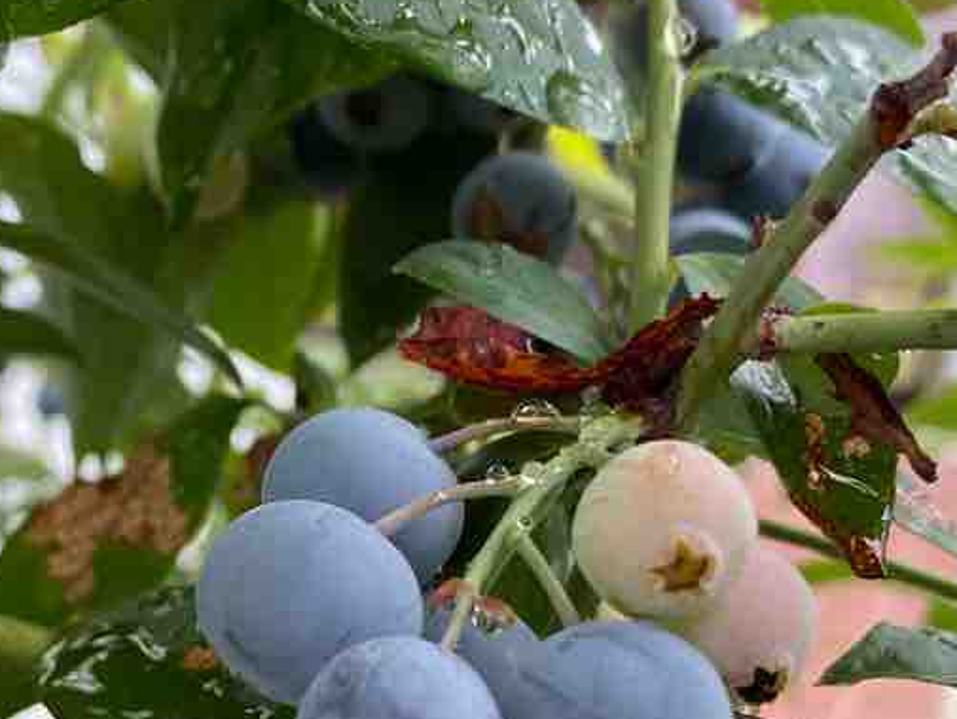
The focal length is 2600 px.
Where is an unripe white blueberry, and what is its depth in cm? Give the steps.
Position in the image: (664, 530)
Opposite edges: (613, 602), (717, 460)
Apparent size = √((717 - 613)² + (602 - 460)²) = 176 px
Real size ≈ 1.2 cm
Depth = focal length × real size / apparent size = 2600 × 1.2 / 176 = 17.7 cm
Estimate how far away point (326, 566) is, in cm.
17.4
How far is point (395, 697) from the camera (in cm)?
16.7
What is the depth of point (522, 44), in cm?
22.6
